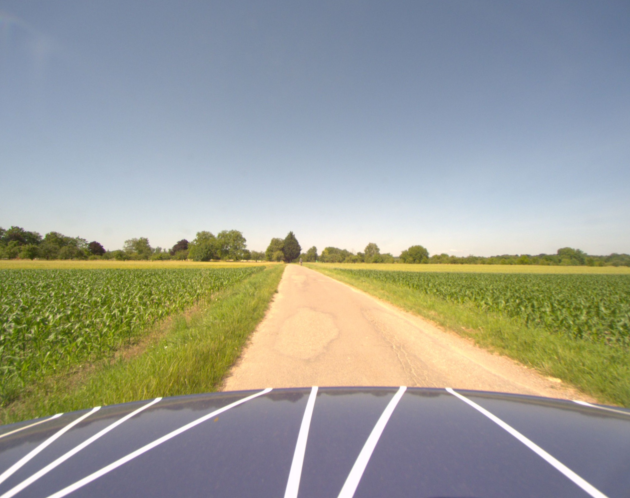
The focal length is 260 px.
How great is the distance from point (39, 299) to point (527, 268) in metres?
61.8

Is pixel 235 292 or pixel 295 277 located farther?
pixel 295 277

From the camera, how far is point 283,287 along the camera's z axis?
1350 cm

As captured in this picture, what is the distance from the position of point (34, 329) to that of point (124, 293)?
611cm

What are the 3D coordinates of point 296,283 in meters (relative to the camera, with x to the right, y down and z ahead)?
(-1.05, 2.04, 14.99)

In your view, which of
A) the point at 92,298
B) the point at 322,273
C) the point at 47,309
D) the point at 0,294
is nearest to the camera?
the point at 47,309

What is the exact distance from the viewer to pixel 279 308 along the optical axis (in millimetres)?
7986

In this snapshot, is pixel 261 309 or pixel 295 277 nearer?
pixel 261 309

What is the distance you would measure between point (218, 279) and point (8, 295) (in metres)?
8.77

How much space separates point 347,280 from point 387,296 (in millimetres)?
6683

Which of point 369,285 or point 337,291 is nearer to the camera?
point 337,291

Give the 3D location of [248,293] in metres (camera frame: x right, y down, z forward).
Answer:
(-2.26, 1.52, 8.83)

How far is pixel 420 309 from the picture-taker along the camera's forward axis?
23.6ft

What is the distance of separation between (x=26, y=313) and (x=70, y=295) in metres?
2.41

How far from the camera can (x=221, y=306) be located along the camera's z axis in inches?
295

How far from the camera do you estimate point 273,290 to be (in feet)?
36.8

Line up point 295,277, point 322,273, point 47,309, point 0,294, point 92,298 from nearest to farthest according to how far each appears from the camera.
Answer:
1. point 47,309
2. point 92,298
3. point 0,294
4. point 295,277
5. point 322,273

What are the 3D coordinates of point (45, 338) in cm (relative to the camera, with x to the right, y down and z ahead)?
(-512, 170, 491)

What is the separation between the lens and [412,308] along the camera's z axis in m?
7.34

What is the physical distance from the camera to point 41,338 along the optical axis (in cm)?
488

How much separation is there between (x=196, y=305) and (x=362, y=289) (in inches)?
279

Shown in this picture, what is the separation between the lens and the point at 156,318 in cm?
616

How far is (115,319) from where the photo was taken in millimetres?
6000
